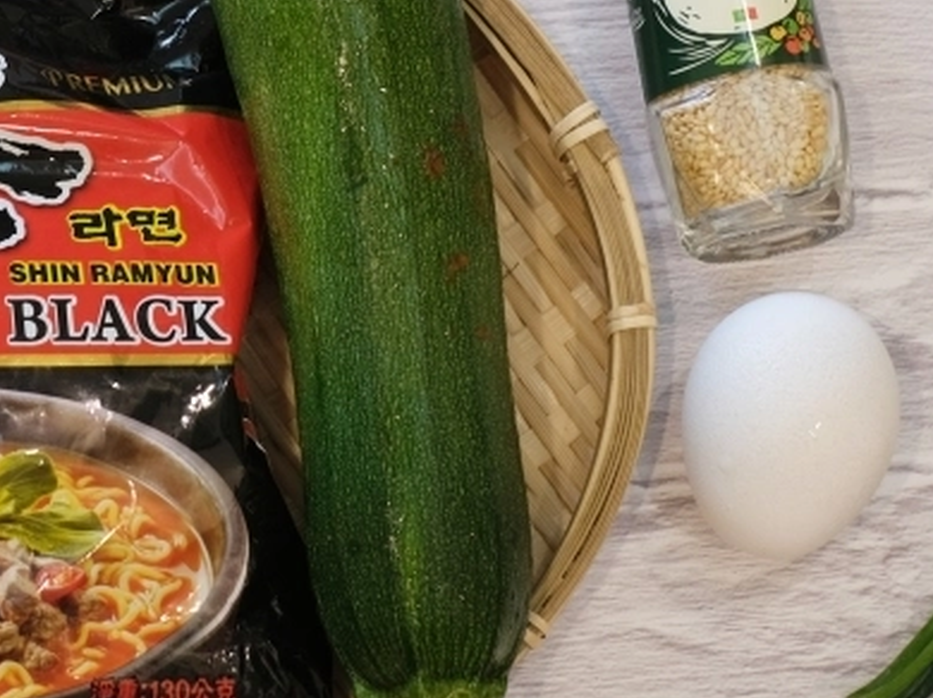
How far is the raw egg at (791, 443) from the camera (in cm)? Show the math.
Endpoints: (789, 291), (789, 562)
Real size ≈ 5.7 cm
Size in pixels = 562 - 291 = 271 px
Focal length ≈ 3600 px
Distance from the camera = focal length · real size / size in pixels = 3600 · 5.7 / 271 = 75.7 cm
